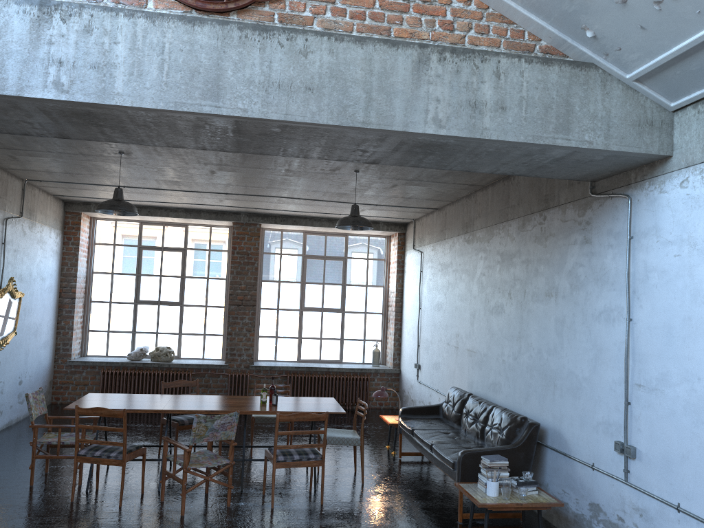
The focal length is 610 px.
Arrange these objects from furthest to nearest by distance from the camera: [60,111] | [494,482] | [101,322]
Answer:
[101,322] > [494,482] > [60,111]

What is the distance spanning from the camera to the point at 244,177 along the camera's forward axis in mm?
8748

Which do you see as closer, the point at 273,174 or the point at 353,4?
the point at 353,4

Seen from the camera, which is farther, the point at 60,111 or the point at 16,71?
the point at 60,111

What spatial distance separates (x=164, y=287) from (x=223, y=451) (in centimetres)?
522

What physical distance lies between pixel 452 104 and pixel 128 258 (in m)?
9.98

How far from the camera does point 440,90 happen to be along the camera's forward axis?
445 cm

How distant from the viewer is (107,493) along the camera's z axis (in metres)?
6.58

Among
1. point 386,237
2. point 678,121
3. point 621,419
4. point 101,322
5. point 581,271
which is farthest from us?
point 386,237

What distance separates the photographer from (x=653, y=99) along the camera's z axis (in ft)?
15.5

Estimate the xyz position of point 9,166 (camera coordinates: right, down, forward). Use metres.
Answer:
(-4.86, -1.39, 8.65)

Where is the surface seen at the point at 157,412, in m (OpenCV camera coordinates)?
(-2.17, 1.65, 6.79)

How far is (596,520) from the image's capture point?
5491mm

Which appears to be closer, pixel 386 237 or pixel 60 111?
pixel 60 111

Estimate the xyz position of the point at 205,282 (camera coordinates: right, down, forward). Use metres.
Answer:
(-3.12, 0.40, 13.00)

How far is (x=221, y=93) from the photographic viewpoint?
4.19 metres

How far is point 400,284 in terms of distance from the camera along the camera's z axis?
42.3 feet

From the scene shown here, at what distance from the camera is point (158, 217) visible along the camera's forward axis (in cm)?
1218

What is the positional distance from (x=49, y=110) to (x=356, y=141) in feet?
7.24

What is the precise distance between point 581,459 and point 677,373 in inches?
64.1

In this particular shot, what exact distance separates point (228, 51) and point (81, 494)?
4998 millimetres

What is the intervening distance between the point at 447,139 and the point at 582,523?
383cm

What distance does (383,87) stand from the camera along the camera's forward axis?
4.38 meters
